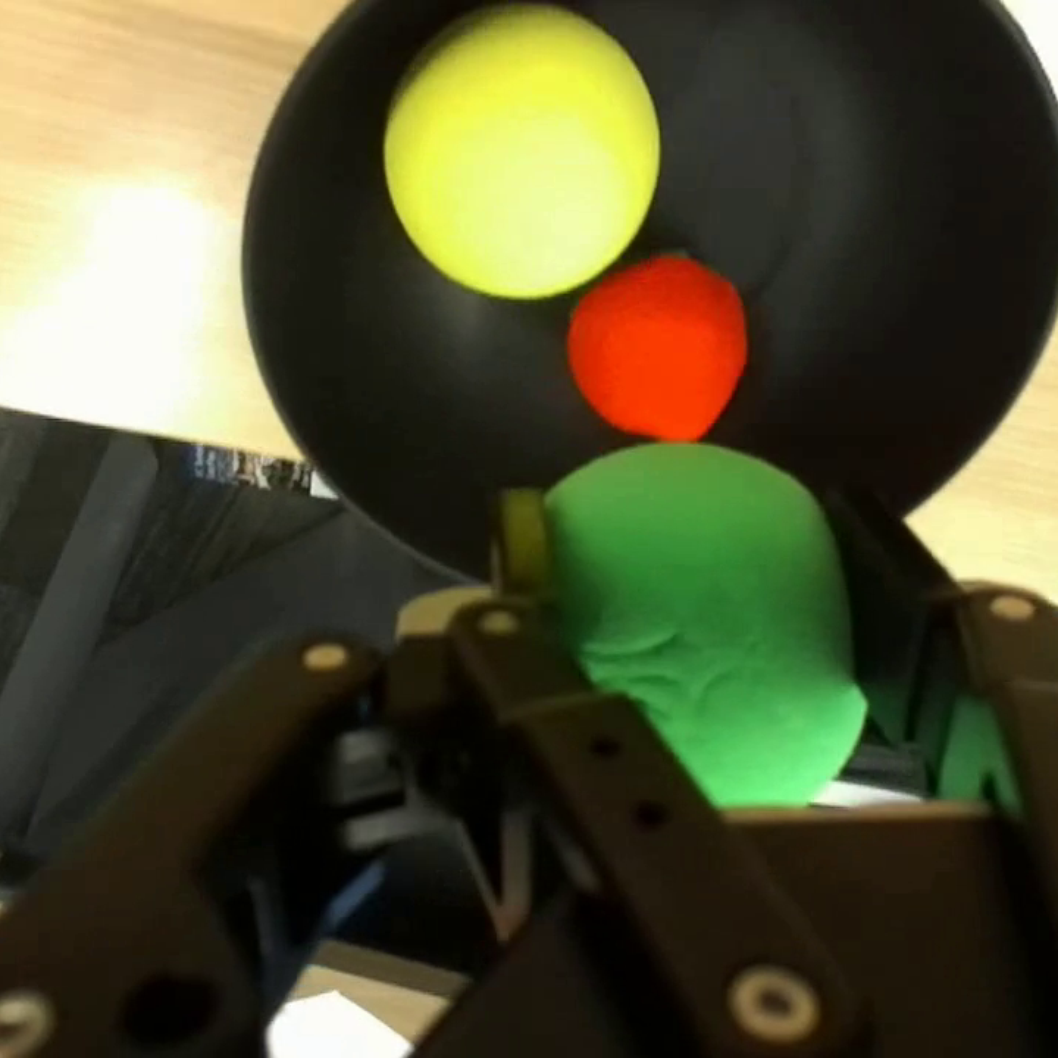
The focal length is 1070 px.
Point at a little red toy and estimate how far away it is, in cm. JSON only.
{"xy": [659, 350], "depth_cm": 26.0}
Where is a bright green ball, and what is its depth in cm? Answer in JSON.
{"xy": [707, 648], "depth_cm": 14.9}
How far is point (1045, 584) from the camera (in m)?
0.374
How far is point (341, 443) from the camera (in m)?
0.259
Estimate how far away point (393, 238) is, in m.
0.269
